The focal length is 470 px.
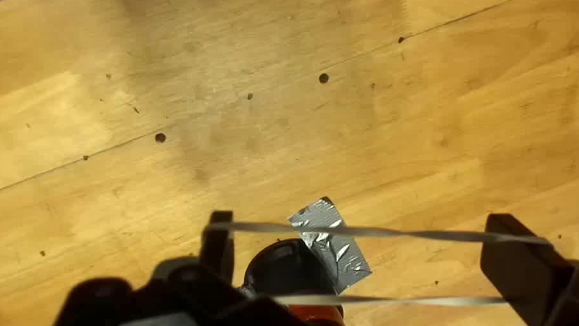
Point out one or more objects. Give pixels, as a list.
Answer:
- jar (315, 312)
- pale rubber band (448, 236)

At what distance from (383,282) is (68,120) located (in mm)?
385

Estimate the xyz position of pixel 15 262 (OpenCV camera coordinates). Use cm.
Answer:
(-26.8, 9.7, 44.9)

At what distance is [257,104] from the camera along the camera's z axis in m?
0.430

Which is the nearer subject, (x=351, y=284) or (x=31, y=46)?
(x=31, y=46)

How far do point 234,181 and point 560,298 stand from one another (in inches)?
14.82

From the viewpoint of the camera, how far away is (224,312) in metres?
0.093

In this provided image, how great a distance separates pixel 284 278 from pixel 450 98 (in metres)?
0.243

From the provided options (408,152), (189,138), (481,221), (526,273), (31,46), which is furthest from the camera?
(481,221)

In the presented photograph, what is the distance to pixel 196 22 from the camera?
0.387 m

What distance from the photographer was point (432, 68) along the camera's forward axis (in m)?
0.451

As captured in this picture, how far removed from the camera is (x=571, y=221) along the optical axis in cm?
57.5

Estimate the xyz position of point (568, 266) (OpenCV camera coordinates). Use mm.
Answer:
(75, 28, 130)

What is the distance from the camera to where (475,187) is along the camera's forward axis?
524mm

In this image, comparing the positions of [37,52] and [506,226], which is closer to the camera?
[506,226]

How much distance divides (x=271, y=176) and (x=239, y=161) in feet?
0.122

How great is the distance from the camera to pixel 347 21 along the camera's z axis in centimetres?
41.3

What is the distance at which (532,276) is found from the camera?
0.444 ft
